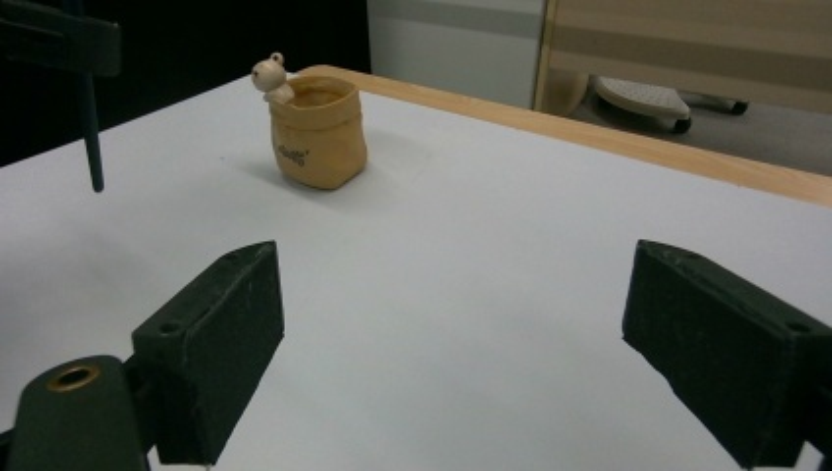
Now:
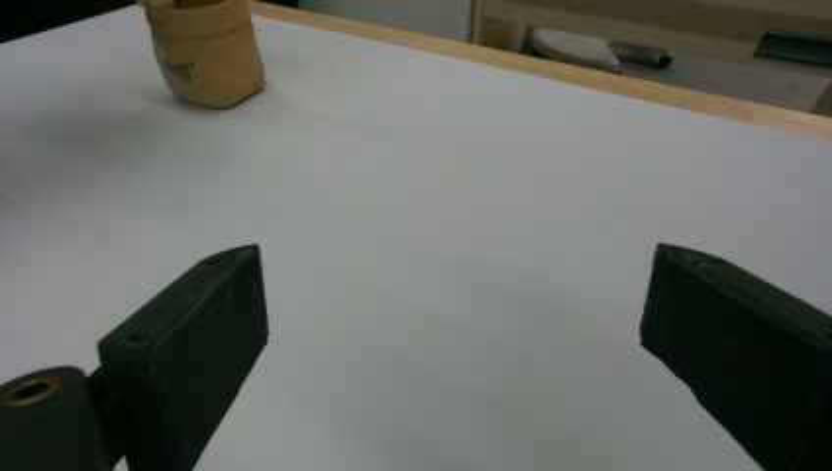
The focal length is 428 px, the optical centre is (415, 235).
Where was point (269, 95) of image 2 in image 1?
[371, 175]
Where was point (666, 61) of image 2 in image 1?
[741, 108]
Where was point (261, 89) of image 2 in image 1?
[363, 169]
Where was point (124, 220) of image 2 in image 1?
hidden
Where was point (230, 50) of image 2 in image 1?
[341, 138]
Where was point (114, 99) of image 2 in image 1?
[231, 177]
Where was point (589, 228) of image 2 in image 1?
hidden
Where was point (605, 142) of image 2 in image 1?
[716, 238]
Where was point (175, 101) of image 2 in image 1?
[284, 179]
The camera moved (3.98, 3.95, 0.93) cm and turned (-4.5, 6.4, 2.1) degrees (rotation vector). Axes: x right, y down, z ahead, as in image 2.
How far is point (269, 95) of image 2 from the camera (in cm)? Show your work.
Match in image 1: (371, 175)
Lens distortion: small
Without the rotation = (371, 175) rotated by (4.5, -6.4, -2.1) degrees = (318, 141)
Shift in x = 318 - 269 = 49 px
Pixels from centre = 318 - 415 = -97 px
Depth = (focal length · move right - pixels from centre · move ahead) / shift = (428 · 3.98 - (-97) · 0.93) / 49 = (1703.44 - (-90.21)) / 49 = 1793.65 / 49 = 36.6 cm
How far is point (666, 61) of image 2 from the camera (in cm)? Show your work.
Match in image 1: (741, 108)
Lens distortion: small
Without the rotation = (741, 108) rotated by (4.5, -6.4, -2.1) degrees = (673, 71)
Shift in y = 71 - 61 = 10 px
Pixels from centre = 71 - 235 = -164 px
Depth = (focal length · move down - pixels from centre · move ahead) / shift = (428 · 3.95 - (-164) · 0.93) / 10 = (1690.6 - (-152.52)) / 10 = 1843.12 / 10 = 184.3 cm
